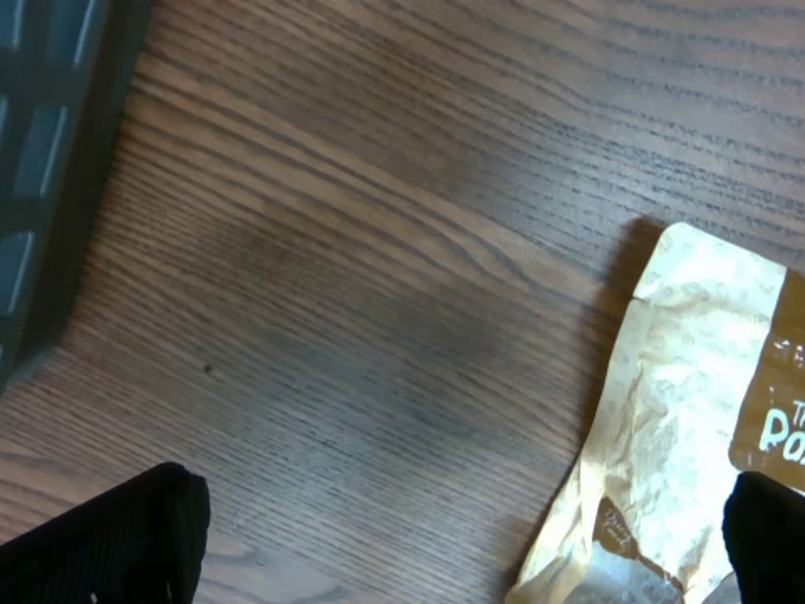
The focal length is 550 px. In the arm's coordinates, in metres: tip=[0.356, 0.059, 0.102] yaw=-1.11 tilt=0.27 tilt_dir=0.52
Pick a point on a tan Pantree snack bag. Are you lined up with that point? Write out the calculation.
Tan Pantree snack bag: pixel (768, 380)
Spot straight below the gripper: (462, 338)
Gap right in the image ≈ 0.098 m
Gap up in the image ≈ -0.004 m
Image right, in the arm's axes = (cos(yaw), sin(yaw)) = (cos(-1.11), sin(-1.11)) = (0.445, -0.896)
Image up, in the arm's axes = (-sin(yaw), cos(yaw)) = (0.896, 0.445)
Move = gap right × image right + gap up × image up = 0.098 × (0.445, -0.896) + (-0.004) × (0.896, 0.445) = (0.040, -0.090) m
Target = tip + move = (0.356, 0.059) + (0.040, -0.090) = (0.396, -0.031) m
Distance to move = √(0.040² + (-0.090)²) = 0.098 m
Lined up (within 0.02 m)? 0.098 ≥ 0.02, so no
